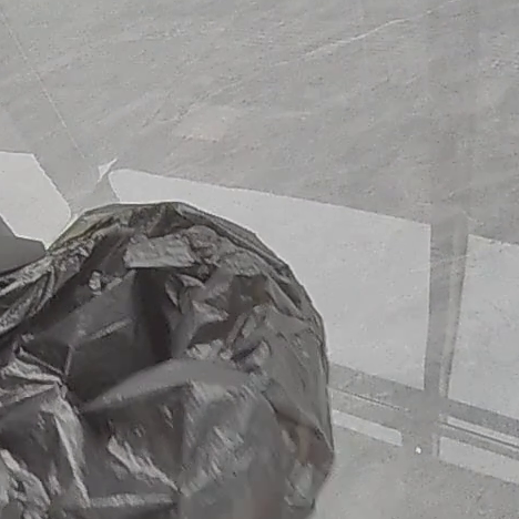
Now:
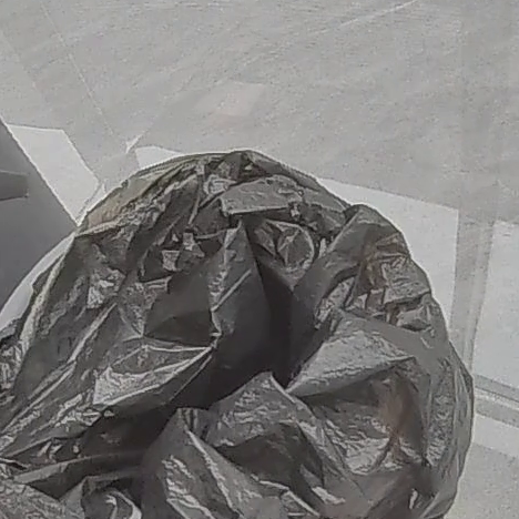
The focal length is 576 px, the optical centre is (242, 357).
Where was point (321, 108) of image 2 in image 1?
[286, 140]
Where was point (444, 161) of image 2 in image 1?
[408, 191]
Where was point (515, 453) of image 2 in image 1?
[491, 476]
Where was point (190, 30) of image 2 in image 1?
[156, 62]
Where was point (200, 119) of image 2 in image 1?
[167, 152]
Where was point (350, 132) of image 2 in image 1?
[315, 164]
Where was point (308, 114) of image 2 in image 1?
[273, 147]
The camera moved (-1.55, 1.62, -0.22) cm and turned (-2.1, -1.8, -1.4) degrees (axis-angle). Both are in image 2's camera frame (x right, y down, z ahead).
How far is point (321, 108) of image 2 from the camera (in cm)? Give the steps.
Same point in image 1: (286, 140)
Lens distortion: too large to triangulate
Estimated depth ≈ 68.5 cm
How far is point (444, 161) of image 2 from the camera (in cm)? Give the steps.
Same point in image 1: (408, 191)
Lens distortion: too large to triangulate
Estimated depth ≈ 59.1 cm
